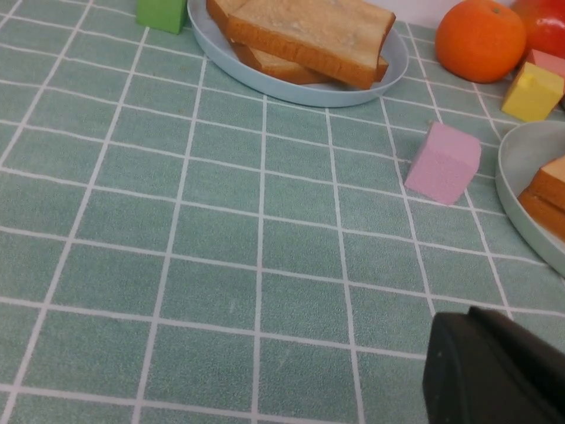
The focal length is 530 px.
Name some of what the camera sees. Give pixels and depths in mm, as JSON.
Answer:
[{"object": "plate", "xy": [518, 158], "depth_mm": 409}]

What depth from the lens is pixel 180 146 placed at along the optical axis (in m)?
0.333

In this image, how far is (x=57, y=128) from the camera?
316mm

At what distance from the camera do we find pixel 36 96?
0.333m

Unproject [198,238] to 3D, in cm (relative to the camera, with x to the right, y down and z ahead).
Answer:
(-4.5, 1.4, 28.3)

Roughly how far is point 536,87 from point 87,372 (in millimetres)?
408

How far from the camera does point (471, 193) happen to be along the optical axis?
37.3cm

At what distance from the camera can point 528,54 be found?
0.502m

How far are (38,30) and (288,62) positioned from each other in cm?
18.5

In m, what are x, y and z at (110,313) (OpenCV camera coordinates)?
(-0.078, 0.046, 0.238)

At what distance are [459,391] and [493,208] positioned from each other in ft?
0.990

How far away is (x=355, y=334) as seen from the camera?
0.266 metres

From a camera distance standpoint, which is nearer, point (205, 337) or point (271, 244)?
point (205, 337)

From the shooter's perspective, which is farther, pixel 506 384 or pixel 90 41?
pixel 90 41

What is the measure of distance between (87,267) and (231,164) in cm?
11.6

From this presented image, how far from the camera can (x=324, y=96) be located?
39.6 cm

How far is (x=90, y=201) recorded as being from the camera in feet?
0.925

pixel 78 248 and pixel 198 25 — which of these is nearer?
pixel 78 248
